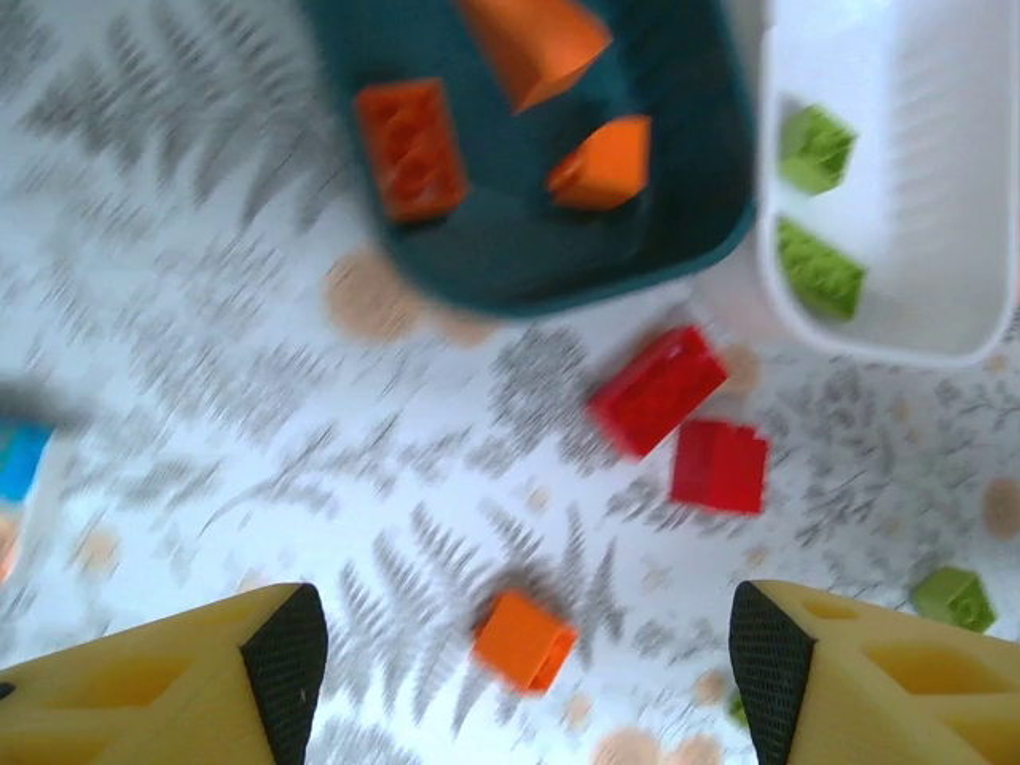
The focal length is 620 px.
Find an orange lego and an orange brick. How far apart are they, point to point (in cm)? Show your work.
Orange lego: pixel (405, 120), depth ≈ 24.5 cm
Orange brick: pixel (603, 174), depth ≈ 26.4 cm
Offset across the image ≈ 8.2 cm
Depth offset = 26.4 − 24.5 = 1.9 cm
Distance = √(offset across the image² + depth offset²) = √(8.2² + 1.9²) = 8.4 cm
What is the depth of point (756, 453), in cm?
28.9
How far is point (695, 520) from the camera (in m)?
0.313
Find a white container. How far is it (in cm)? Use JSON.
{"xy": [918, 72], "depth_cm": 35.1}
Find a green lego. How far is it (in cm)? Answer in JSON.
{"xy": [816, 150], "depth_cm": 31.5}
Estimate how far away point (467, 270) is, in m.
0.275
